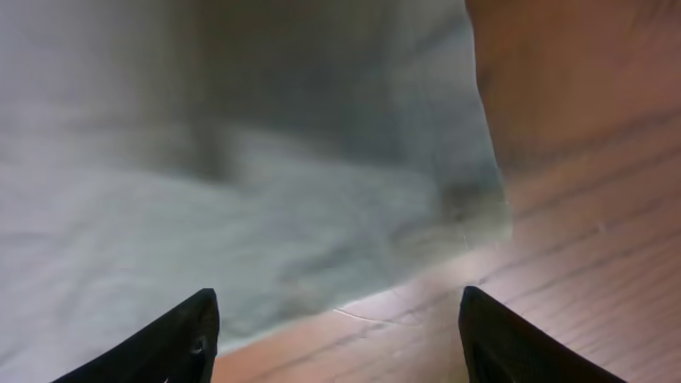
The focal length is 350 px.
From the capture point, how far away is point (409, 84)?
11.2 centimetres

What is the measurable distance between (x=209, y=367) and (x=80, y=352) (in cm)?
11.1

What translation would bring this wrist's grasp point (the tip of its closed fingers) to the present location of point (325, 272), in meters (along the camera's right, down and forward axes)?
(-0.005, -0.002, 0.044)

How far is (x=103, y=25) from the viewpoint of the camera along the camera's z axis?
10.7 centimetres

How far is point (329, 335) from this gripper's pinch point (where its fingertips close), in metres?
0.063

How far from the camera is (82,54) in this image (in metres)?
0.110

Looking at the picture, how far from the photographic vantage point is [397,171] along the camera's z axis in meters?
0.122

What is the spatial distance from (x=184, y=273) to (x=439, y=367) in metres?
0.119

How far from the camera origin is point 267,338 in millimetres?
152

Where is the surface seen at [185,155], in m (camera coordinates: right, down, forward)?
(-0.054, -0.012, 0.122)

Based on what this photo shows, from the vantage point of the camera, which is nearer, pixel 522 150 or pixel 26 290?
pixel 522 150

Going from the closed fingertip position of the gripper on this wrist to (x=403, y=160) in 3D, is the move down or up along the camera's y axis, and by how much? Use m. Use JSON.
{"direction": "up", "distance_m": 0.045}

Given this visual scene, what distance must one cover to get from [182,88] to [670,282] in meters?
0.199

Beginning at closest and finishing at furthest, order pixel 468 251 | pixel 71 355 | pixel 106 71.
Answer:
pixel 106 71 → pixel 468 251 → pixel 71 355

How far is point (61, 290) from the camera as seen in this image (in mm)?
144

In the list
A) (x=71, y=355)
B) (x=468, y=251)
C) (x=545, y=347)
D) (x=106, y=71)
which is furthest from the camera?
(x=71, y=355)

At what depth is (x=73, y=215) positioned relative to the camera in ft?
0.430

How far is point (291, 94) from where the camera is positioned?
0.113 meters

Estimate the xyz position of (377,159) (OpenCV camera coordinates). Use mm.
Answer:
(14, -11, 121)

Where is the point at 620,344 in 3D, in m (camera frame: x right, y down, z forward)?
(0.123, 0.067, 0.149)

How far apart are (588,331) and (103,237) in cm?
20.4

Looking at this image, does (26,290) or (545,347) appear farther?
(26,290)

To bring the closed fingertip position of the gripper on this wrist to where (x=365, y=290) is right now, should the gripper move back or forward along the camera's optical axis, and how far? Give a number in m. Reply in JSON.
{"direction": "forward", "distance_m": 0.047}

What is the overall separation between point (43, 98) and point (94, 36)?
0.029 metres

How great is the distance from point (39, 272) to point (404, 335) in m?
0.155

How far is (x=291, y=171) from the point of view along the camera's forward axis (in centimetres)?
12.3

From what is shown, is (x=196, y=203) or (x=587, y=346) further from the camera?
(x=587, y=346)
